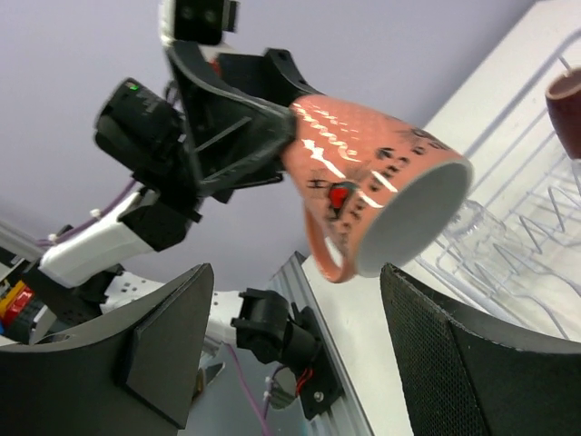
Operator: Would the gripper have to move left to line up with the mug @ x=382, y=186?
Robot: No.
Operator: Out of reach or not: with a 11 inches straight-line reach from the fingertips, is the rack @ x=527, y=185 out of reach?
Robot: Yes.
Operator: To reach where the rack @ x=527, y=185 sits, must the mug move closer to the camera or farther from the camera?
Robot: Farther.
